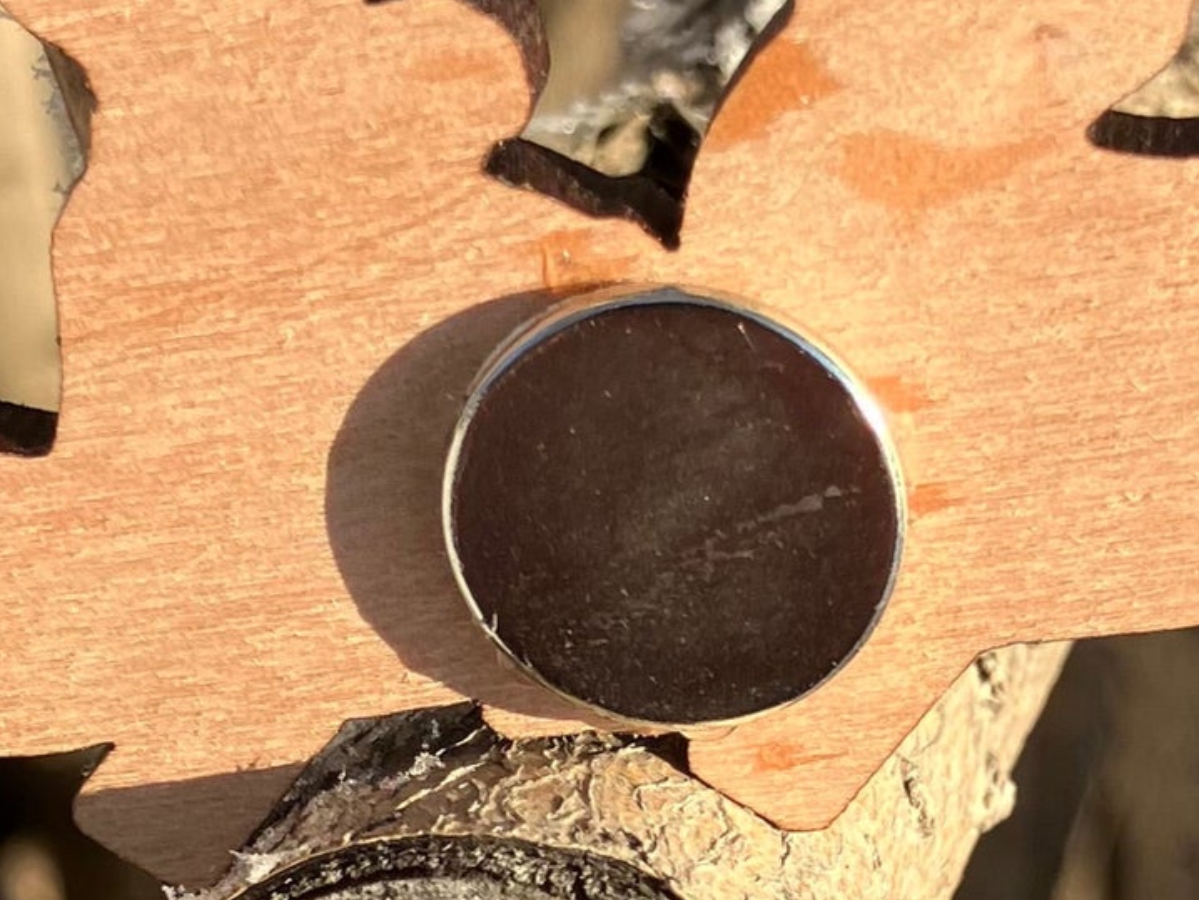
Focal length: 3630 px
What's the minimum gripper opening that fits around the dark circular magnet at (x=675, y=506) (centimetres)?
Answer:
around 1.9 centimeters
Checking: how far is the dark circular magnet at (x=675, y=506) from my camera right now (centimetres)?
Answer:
around 15.3 centimeters
